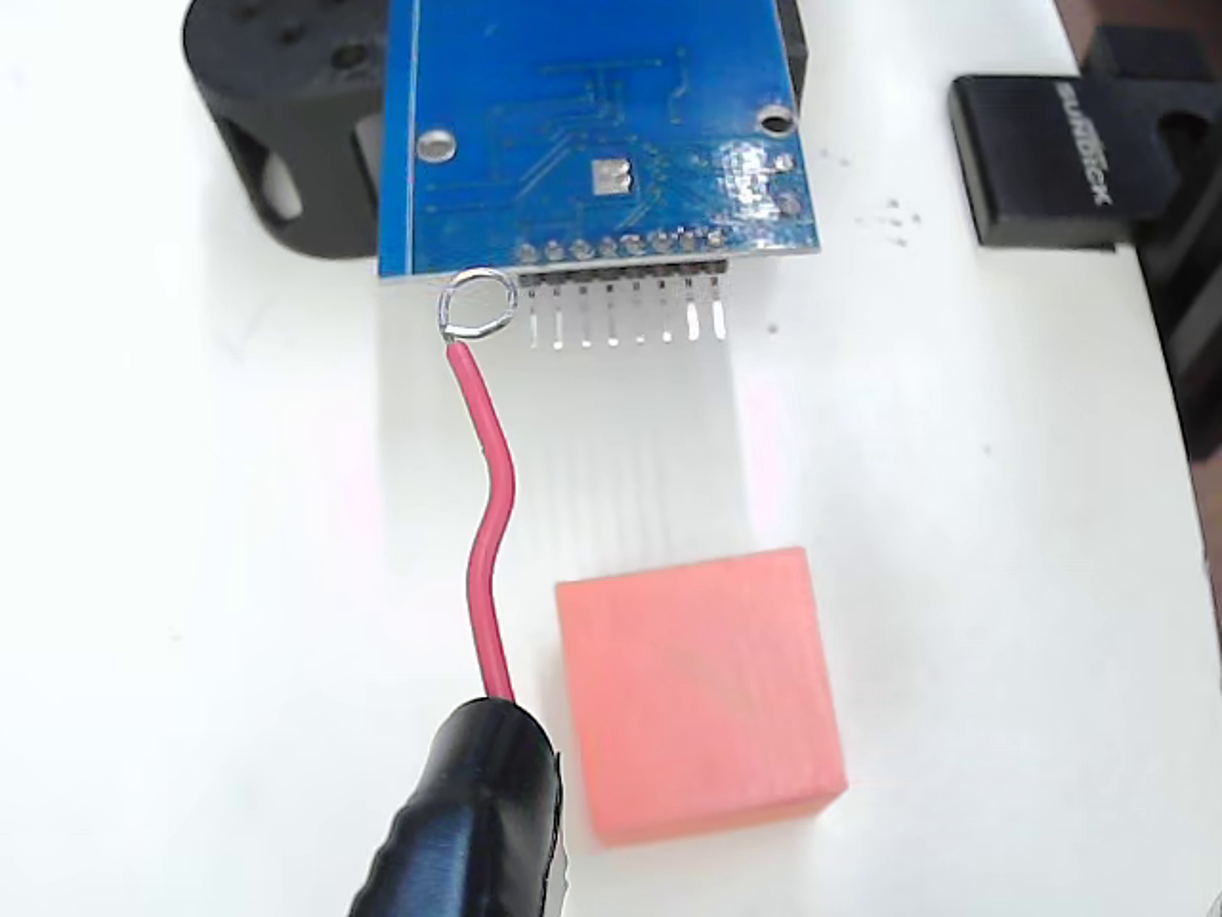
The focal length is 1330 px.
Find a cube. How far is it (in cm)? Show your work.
Position in the image: (697, 690)
Edge pixels: (574, 719), (828, 674)
Span in the image = sqrt((828 - 574)^2 + (719 - 674)^2) = 258 px
True span: about 5.1 cm
Depth = focal length * true span / span in the image = 1330 * 5.1 / 258 = 26.3 cm
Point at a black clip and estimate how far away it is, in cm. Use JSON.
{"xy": [1051, 161], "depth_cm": 34.0}
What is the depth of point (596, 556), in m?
0.316
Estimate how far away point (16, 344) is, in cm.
34.1
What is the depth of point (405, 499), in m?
0.322
